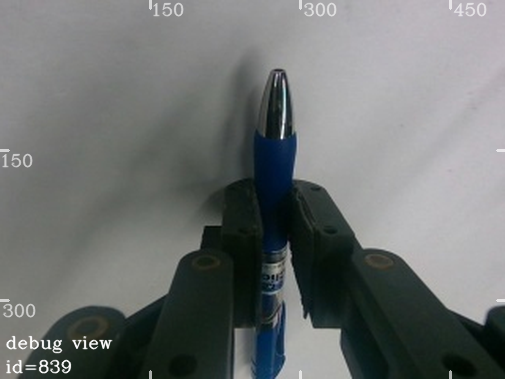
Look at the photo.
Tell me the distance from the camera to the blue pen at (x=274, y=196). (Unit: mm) Approx. 91 millimeters
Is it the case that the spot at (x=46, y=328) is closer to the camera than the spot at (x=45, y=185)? No
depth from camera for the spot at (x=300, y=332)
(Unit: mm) Approx. 170 millimeters
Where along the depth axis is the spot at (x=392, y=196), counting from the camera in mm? Approx. 138 millimeters
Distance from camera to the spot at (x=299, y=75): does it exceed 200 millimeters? No
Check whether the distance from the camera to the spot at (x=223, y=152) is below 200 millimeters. Yes
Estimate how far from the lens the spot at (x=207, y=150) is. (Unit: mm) Approx. 100 millimeters
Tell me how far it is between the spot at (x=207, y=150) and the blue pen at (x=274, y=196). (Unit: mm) Approx. 25 millimeters
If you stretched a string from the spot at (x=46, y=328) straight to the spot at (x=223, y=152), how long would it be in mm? Approx. 86 millimeters
